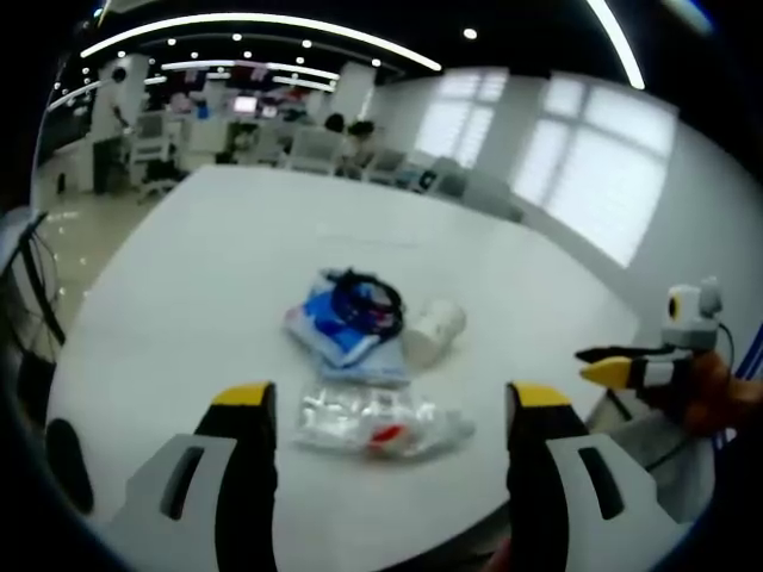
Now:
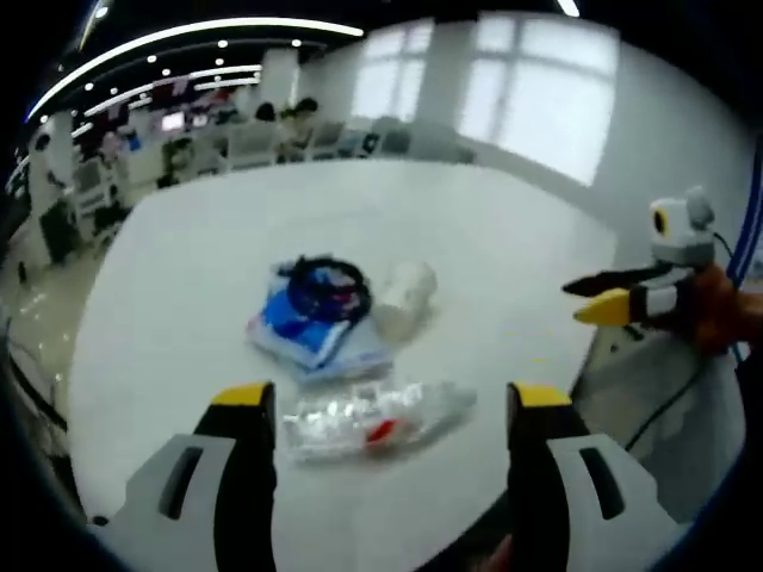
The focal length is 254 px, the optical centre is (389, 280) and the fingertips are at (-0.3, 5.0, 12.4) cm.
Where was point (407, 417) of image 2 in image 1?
[413, 428]
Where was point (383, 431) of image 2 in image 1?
[389, 435]
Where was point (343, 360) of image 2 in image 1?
[368, 368]
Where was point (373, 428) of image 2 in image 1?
[382, 428]
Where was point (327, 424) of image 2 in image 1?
[343, 415]
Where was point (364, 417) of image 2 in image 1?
[377, 417]
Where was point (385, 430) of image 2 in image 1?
[391, 434]
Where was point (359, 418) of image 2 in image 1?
[374, 418]
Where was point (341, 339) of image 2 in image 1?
[370, 349]
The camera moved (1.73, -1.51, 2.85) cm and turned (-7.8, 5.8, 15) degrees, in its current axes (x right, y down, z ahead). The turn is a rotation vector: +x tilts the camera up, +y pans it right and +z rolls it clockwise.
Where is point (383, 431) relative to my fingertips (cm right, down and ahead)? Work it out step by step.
Same point in image 1: (389, 435)
Lens distortion: large, but it has little effect on this depth
With the camera's turn undone = (389, 435) rotated by (7.8, -5.8, -15) degrees = (397, 389)
Parallax in y = 389 - 431 = -42 px
Pixels from centre = 389 - 280 = 109 px
Depth = (focal length · move down - pixels from centre · move ahead) / parallax = (254 · (-1.51) - 109 · 2.85) / (-42) = (-383.54 - 310.65) / (-42) = -694.19 / (-42) = 16.5 cm
Right of the camera ≈ -0.5 cm
Down from the camera ≈ 11.2 cm
Offset = (right, down, depth) - fingertips = (-0.5, 11.2, 16.5) - (-0.3, 5.0, 12.4) = (-0.2, 6.2, 4.1) cm
Would closing now pinch that exact spot? no
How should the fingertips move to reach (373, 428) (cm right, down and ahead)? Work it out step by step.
Same point in image 1: (382, 428)
Lens distortion: large, but it has little effect on this depth
With the camera's turn undone = (382, 428) rotated by (7.8, -5.8, -15) degrees = (390, 385)
Parallax in y = 385 - 428 = -43 px
Pixels from centre = 385 - 280 = 105 px
Depth = (focal length · move down - pixels from centre · move ahead) / parallax = (254 · (-1.51) - 105 · 2.85) / (-43) = (-383.54 - 299.25) / (-43) = -682.79 / (-43) = 15.9 cm
Right of the camera ≈ -1.1 cm
Down from the camera ≈ 10.5 cm
Offset = (right, down, depth) - fingertips = (-1.1, 10.5, 15.9) - (-0.3, 5.0, 12.4) = (-0.8, 5.5, 3.5) cm
Would closing now pinch that exact spot? no
